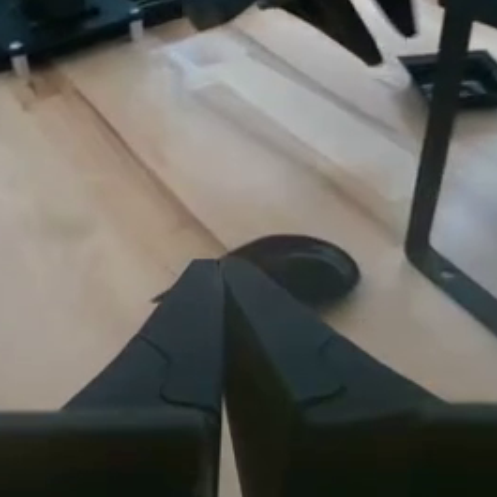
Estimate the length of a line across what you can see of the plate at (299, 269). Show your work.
Real size ≈ 5.2 cm
Opposite edges: (261, 236), (350, 292)
Apparent size = sqrt((350 - 261)^2 + (292 - 236)^2) = 105 px
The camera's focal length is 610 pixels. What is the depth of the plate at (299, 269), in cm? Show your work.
Depth = focal length * real size / apparent size = 610 * 5.2 / 105 = 30.2 cm
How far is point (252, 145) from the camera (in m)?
0.385
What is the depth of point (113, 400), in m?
0.059
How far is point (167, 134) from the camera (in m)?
0.405
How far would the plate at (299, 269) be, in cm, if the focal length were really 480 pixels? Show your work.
Depth = focal length * real size / apparent size = 480 * 5.2 / 105 = 23.8 cm
